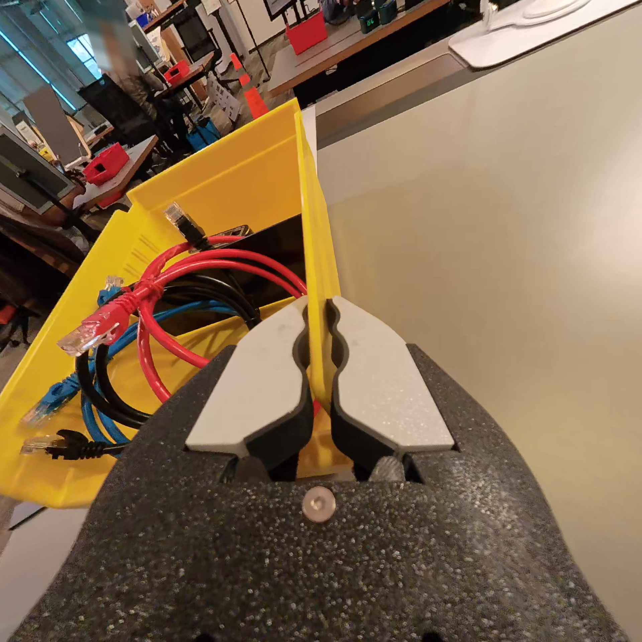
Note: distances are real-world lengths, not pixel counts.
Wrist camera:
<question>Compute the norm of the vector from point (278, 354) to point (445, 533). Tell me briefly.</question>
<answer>Estimated: 6.2cm.</answer>
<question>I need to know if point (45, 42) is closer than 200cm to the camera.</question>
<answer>No</answer>
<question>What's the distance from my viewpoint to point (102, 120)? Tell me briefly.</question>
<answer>Depth: 392.5cm.</answer>
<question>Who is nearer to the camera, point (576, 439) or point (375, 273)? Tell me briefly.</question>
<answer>It looks like point (576, 439) is nearer.</answer>
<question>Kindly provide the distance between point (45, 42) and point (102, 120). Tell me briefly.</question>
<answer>Just about 219.6cm.</answer>
